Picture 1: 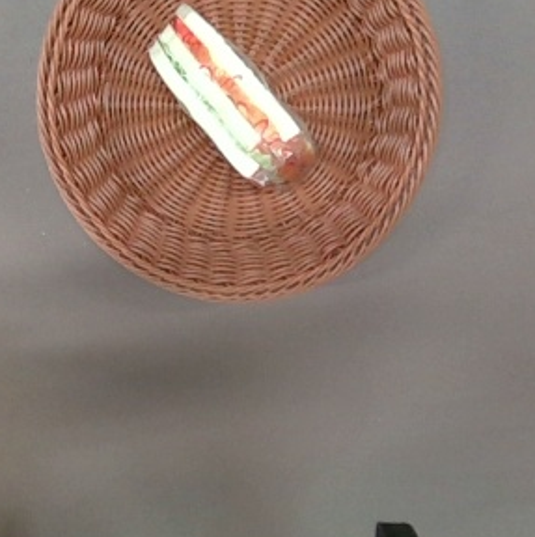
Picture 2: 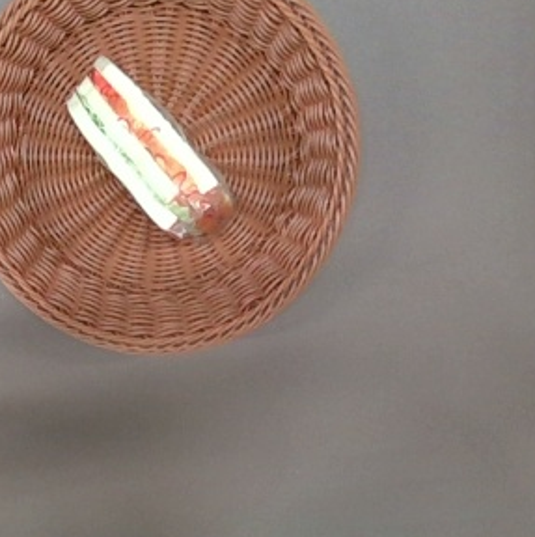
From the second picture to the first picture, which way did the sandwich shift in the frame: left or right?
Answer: right
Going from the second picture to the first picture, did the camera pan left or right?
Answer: left
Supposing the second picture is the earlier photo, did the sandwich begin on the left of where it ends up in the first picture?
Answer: yes
